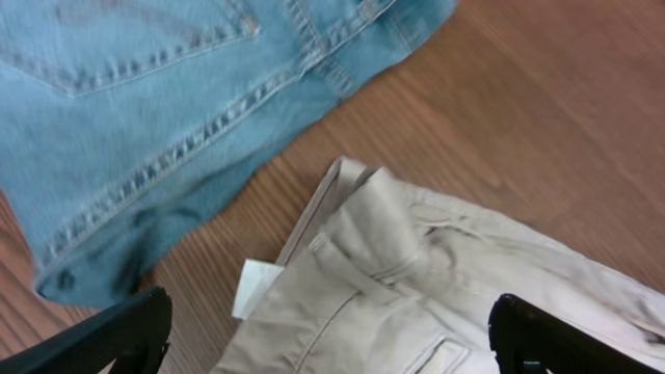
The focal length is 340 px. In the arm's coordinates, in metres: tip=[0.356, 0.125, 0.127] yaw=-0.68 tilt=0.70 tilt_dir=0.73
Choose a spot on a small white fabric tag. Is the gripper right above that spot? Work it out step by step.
Small white fabric tag: at (260, 274)
Where the gripper would land: (303, 285)
Offset right in the image ≈ -0.028 m
Offset up in the image ≈ 0.006 m
Image right, in the arm's axes = (cos(yaw), sin(yaw)) = (cos(-0.68), sin(-0.68)) = (0.778, -0.629)
Image up, in the arm's axes = (-sin(yaw), cos(yaw)) = (0.629, 0.778)
Move = offset right × image right + offset up × image up = -0.028 × (0.778, -0.629) + 0.006 × (0.629, 0.778) = (-0.018, 0.022) m
Target = tip + move = (0.356, 0.125) + (-0.018, 0.022) = (0.338, 0.147) m
Length of the move = √((-0.018)² + 0.022²) = 0.028 m
Lined up (within 0.02 m)? 0.028 ≥ 0.02, so no
